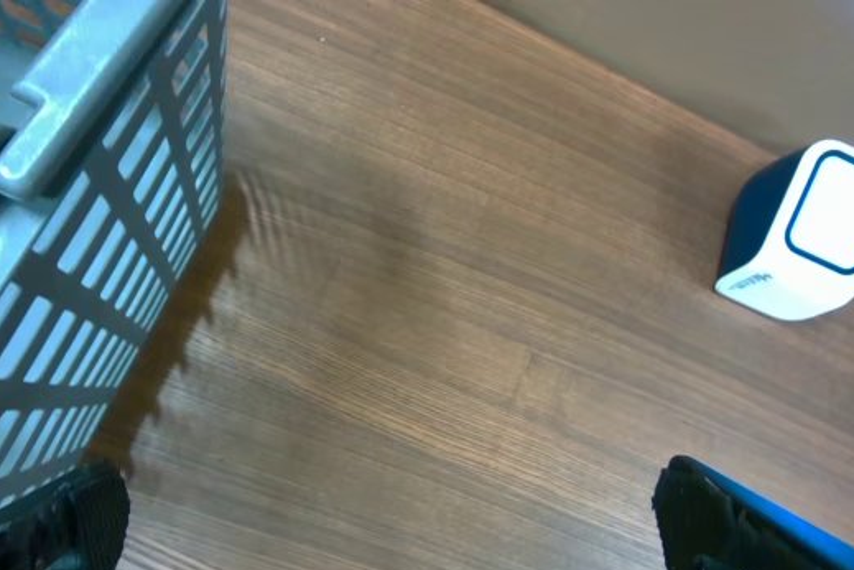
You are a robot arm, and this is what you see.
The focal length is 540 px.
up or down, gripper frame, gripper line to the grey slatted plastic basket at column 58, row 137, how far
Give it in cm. up: 5.4 cm
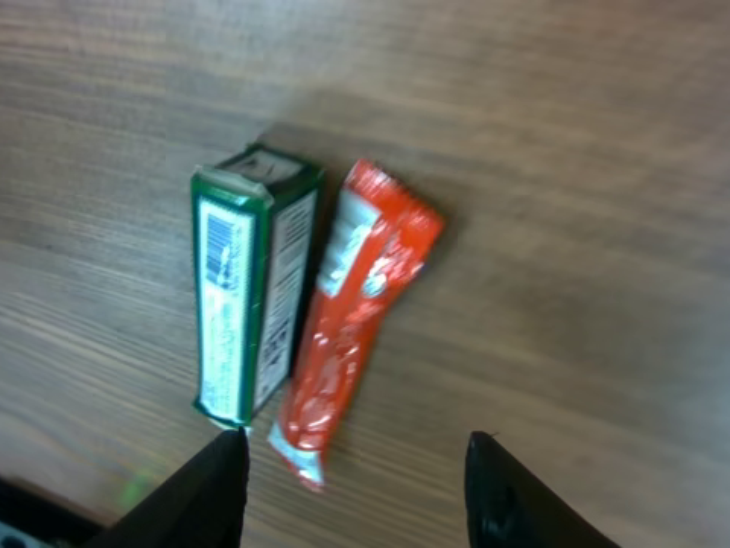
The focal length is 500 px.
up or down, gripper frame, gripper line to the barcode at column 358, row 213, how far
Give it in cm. up: 2.5 cm
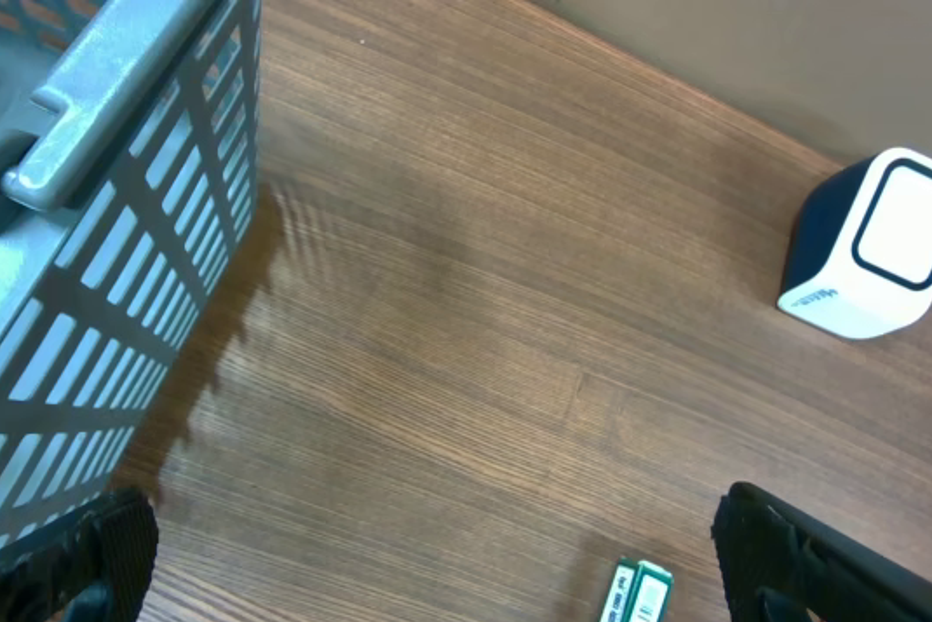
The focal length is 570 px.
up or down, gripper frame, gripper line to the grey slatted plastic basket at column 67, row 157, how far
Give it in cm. up: 5.3 cm
